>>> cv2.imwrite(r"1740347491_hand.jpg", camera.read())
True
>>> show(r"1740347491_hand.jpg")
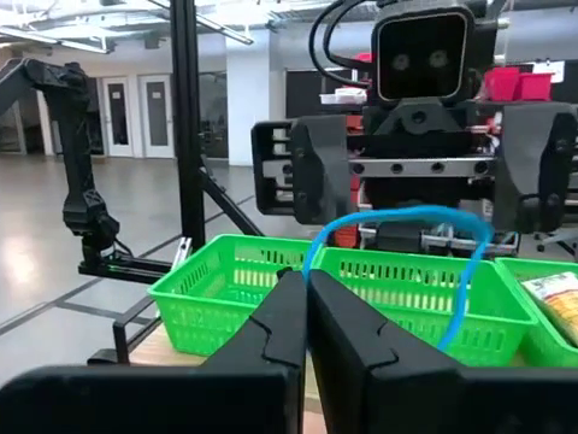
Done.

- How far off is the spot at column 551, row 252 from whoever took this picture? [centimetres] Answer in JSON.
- {"result_cm": 307.6}
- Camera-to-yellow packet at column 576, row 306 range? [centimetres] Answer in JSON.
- {"result_cm": 27.8}
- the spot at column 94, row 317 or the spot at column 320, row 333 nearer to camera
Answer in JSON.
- {"result": "spot at column 320, row 333"}
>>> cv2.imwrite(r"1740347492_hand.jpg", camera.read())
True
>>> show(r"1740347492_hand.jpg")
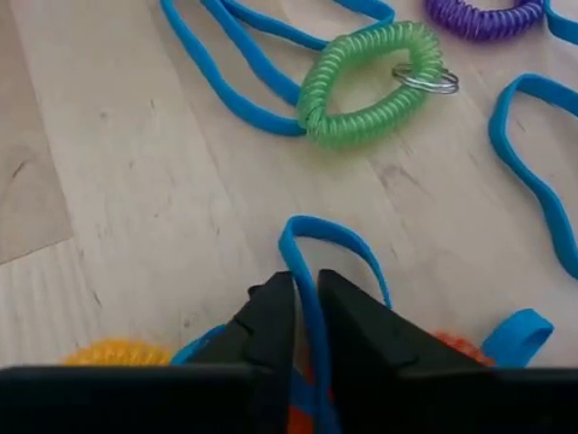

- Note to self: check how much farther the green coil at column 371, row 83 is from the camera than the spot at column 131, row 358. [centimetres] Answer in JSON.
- {"result_cm": 3.7}
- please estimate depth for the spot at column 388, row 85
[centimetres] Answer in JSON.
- {"result_cm": 13.5}
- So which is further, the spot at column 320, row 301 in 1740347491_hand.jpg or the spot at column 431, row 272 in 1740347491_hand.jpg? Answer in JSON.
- {"result": "spot at column 431, row 272 in 1740347491_hand.jpg"}
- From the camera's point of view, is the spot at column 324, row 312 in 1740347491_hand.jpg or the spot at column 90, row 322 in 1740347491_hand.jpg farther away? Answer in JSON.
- {"result": "spot at column 90, row 322 in 1740347491_hand.jpg"}
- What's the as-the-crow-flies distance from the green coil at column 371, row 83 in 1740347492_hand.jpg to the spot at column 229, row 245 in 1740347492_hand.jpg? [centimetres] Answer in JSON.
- {"result_cm": 7.4}
